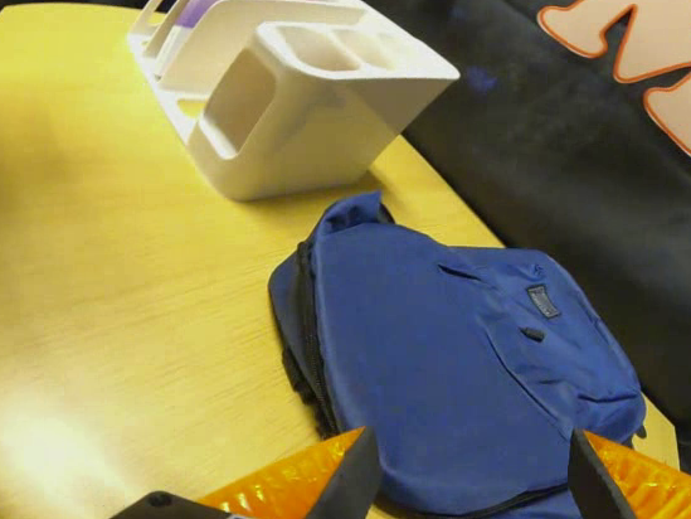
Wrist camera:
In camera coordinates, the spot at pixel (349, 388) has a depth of 21.0 centimetres.
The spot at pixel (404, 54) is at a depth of 37.8 centimetres.
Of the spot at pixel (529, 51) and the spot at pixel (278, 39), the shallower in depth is the spot at pixel (278, 39).
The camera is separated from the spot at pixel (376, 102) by 32.9 centimetres.
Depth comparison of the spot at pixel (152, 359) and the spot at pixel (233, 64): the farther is the spot at pixel (233, 64).
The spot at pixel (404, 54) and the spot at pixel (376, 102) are 10.7 centimetres apart.
